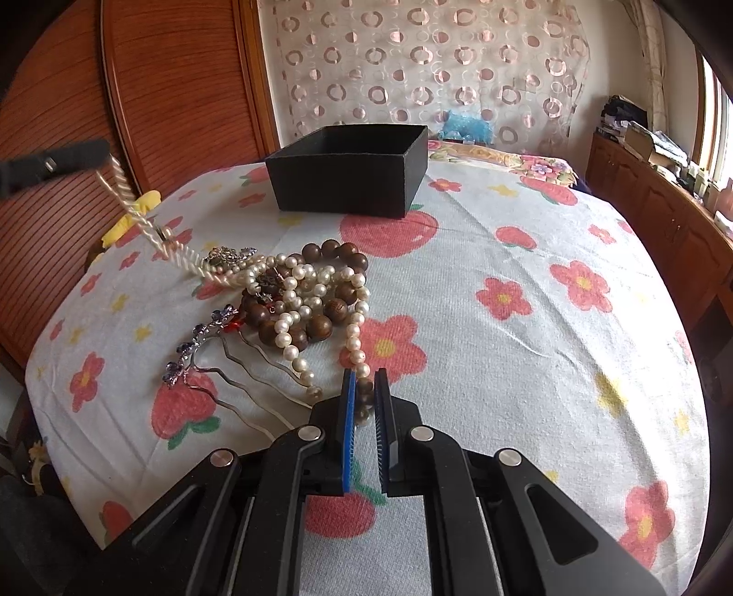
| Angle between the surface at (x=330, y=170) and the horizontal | 90° |
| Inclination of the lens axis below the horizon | 46° |
